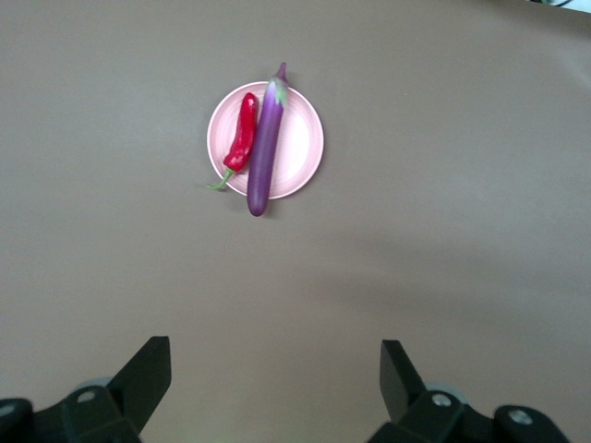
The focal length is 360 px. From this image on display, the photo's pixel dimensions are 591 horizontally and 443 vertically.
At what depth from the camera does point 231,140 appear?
629mm

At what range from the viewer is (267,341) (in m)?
0.687

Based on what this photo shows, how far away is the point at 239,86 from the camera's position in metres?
0.628

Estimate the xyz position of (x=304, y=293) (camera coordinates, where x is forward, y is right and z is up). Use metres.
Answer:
(0.674, 0.011, -0.127)

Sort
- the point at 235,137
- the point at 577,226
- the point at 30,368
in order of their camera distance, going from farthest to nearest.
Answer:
1. the point at 30,368
2. the point at 577,226
3. the point at 235,137

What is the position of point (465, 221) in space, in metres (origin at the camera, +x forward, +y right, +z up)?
(0.654, 0.307, 0.006)

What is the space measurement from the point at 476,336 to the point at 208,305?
516mm

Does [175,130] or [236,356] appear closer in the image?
[175,130]

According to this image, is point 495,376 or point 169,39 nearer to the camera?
point 169,39

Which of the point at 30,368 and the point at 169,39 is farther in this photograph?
the point at 30,368

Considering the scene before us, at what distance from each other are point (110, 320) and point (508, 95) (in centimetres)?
84.2

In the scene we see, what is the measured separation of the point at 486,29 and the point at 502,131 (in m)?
0.176

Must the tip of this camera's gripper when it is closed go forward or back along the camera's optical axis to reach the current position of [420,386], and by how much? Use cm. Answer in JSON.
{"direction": "back", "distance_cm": 4.7}

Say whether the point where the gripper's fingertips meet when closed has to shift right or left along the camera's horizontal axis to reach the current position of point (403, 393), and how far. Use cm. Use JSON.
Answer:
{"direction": "right", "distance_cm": 4.5}

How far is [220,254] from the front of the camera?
66.6cm

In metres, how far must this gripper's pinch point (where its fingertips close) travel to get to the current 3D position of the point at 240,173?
0.502

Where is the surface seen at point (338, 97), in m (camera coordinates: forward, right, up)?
(0.629, 0.070, 0.226)

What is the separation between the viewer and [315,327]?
2.237 ft

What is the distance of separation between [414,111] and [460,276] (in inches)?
12.41

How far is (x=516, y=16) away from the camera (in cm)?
60.8

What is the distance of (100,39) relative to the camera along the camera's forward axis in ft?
2.032

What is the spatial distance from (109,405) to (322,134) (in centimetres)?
56.1

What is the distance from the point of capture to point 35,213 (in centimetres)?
65.8

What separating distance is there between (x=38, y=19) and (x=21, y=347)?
60.6 cm

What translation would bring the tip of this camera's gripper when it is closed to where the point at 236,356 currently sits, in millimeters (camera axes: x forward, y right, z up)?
(527, -109, -192)

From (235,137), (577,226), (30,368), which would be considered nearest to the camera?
(235,137)

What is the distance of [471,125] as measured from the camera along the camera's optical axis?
632mm
